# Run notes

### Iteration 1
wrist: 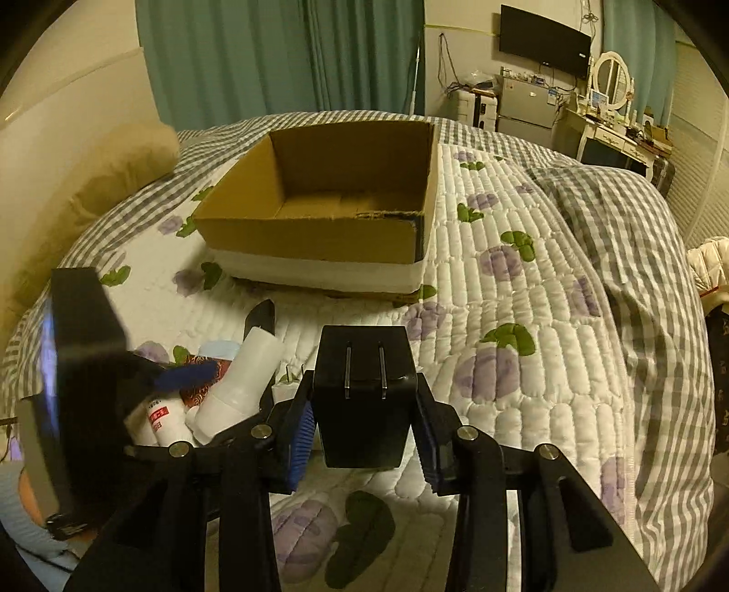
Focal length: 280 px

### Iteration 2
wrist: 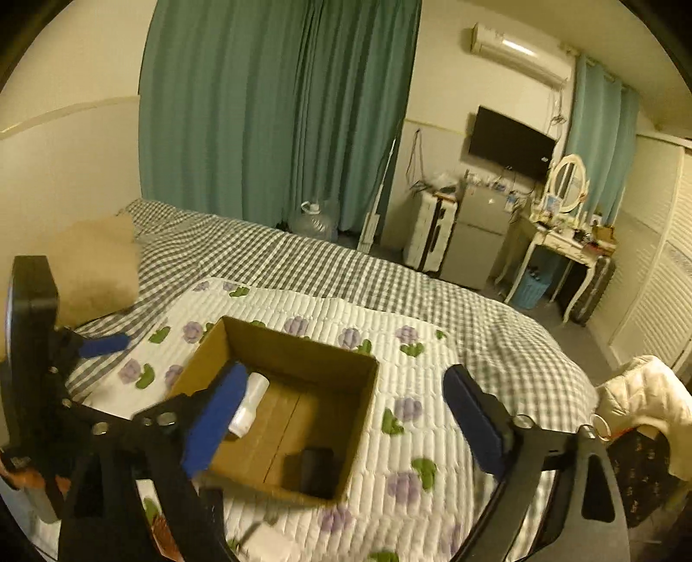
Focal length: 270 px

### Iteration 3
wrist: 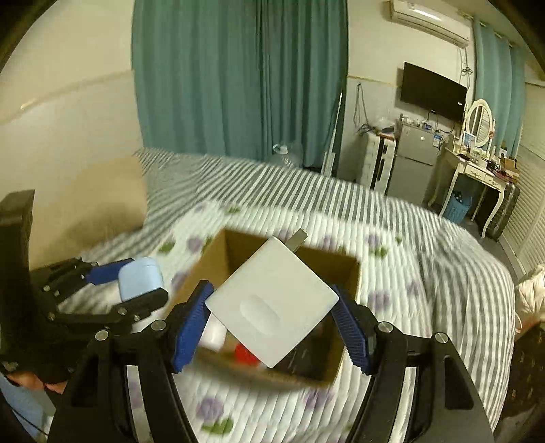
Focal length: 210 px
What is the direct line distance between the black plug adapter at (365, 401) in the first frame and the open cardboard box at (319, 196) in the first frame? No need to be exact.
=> 35 cm
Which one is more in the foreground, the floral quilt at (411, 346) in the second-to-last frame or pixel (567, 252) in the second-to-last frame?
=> the floral quilt at (411, 346) in the second-to-last frame
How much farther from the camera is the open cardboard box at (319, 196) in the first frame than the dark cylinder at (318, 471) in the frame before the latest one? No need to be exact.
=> 12 cm
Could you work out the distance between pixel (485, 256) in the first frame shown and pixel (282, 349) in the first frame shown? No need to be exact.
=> 21 cm
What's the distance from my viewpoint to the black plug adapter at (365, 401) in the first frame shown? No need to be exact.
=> 10 cm
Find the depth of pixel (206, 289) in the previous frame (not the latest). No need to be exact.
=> 50 cm
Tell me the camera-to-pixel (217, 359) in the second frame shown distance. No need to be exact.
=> 34 cm
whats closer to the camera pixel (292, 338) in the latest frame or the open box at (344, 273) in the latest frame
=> pixel (292, 338) in the latest frame
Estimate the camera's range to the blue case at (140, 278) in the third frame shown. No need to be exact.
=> 15 cm
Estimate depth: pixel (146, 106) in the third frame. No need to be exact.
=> 84 cm
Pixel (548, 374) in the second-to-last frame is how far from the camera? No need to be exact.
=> 31 cm
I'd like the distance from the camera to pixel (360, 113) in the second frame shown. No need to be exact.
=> 185 cm
